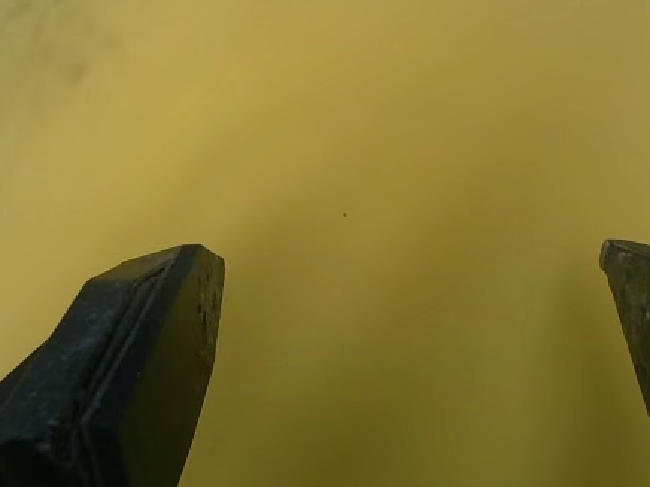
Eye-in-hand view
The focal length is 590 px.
> Check if the spot at (x=29, y=52) is closer to camera than the spot at (x=374, y=209). Answer yes or no.
no
> Please report the distance between the lens and the spot at (x=407, y=386).
10.8 cm
> What's the distance from my viewpoint to the spot at (x=377, y=432)?
10.3 cm
> Please report the distance between the lens and the spot at (x=383, y=291).
11.9 cm
> Let me know the depth of the spot at (x=374, y=219).
12.7 cm
